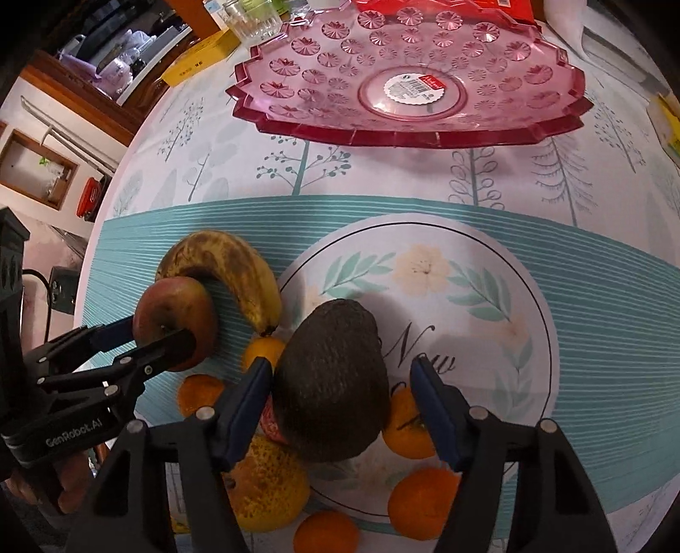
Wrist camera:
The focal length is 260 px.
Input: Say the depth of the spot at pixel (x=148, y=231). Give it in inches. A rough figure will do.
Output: roughly 9 in
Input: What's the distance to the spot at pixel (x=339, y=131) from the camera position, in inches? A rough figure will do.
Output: roughly 4 in
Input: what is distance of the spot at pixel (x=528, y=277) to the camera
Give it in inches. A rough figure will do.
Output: roughly 5 in
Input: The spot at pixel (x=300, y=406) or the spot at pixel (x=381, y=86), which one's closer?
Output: the spot at pixel (x=300, y=406)
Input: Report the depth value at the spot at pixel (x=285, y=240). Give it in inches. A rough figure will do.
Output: roughly 7 in
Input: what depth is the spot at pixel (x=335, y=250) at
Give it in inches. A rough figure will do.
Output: roughly 7 in
